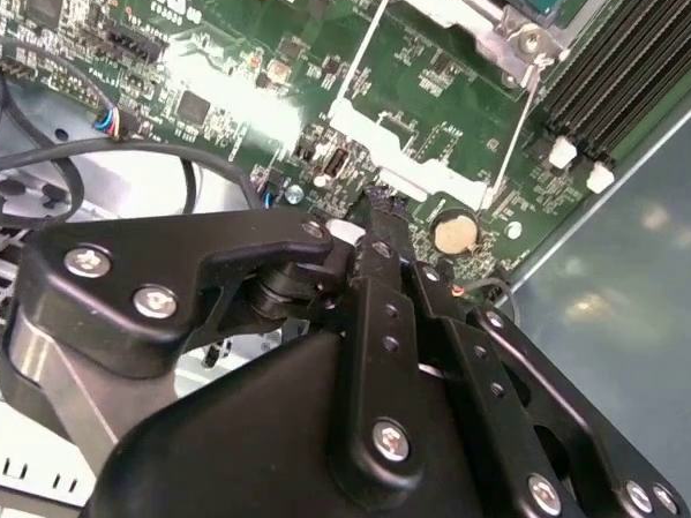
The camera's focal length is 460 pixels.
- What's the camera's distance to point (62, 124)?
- 19.7 cm, roughly.
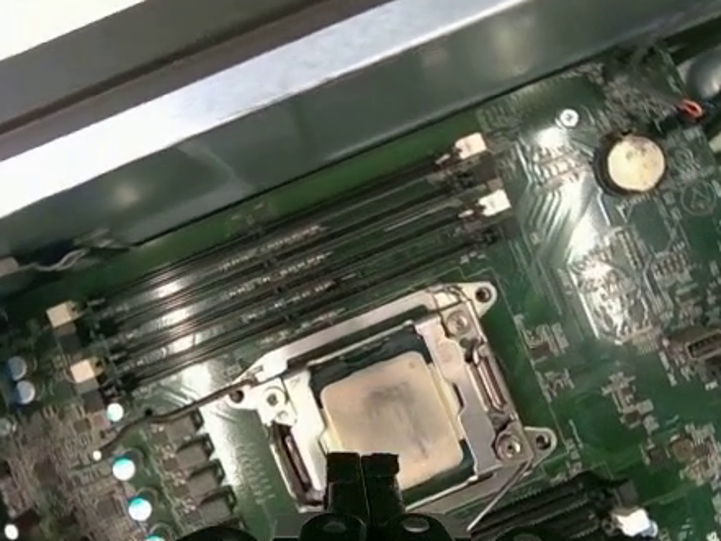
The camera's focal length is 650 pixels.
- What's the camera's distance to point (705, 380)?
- 23.9 cm, roughly.
